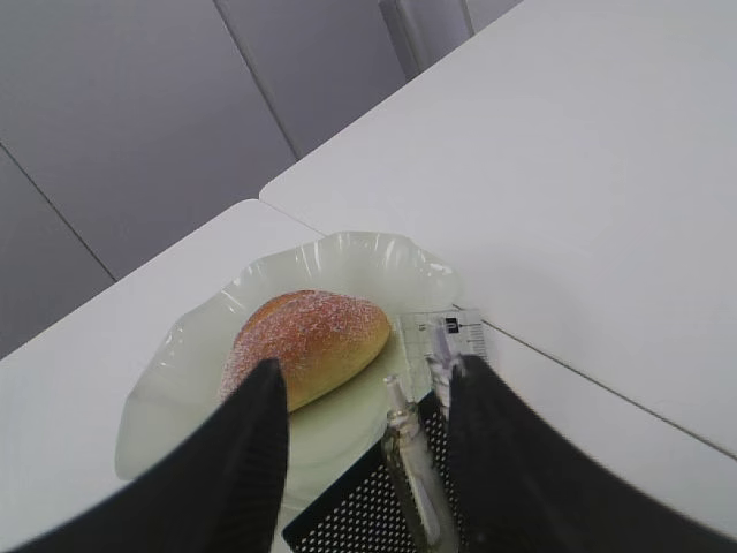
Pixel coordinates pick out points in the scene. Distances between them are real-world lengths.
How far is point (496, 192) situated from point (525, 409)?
0.409 m

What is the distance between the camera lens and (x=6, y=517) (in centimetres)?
40.6

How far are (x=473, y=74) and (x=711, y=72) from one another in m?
0.285

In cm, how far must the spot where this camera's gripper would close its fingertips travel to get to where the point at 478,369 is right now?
2.5

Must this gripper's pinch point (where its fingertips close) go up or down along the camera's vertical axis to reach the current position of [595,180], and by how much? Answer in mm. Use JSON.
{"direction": "up", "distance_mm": 84}

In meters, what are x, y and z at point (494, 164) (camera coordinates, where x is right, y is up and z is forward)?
(0.115, 0.084, 0.527)

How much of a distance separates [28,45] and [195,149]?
29.7 centimetres

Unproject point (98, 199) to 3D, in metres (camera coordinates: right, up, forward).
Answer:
(-0.480, 0.096, 1.001)

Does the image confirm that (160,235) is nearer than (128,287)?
No

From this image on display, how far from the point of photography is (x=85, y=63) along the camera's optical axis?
0.922m

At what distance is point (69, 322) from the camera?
624 mm

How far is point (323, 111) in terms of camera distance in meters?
1.173

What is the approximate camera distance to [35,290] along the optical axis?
0.998 metres

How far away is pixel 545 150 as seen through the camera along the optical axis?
20.10 inches

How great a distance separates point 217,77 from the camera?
3.393 ft

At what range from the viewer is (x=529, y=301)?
0.372 meters

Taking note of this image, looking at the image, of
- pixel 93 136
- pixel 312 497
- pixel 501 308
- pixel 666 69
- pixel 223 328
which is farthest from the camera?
pixel 93 136

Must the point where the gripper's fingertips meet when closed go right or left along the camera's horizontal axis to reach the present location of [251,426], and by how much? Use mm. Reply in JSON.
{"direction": "left", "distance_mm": 18}

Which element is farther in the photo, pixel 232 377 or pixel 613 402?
pixel 232 377

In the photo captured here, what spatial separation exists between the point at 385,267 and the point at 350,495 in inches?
8.87

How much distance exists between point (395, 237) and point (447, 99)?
1.165 ft

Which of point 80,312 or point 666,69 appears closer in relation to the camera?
point 666,69

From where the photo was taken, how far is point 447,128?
631 millimetres

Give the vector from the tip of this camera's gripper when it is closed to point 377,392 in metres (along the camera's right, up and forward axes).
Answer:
(0.005, -0.063, 0.241)

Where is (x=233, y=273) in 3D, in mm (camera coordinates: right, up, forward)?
(-137, -19, 561)

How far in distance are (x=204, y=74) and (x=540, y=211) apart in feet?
2.553

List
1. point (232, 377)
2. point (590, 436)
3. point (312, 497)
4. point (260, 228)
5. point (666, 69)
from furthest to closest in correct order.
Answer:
point (260, 228) → point (666, 69) → point (232, 377) → point (312, 497) → point (590, 436)
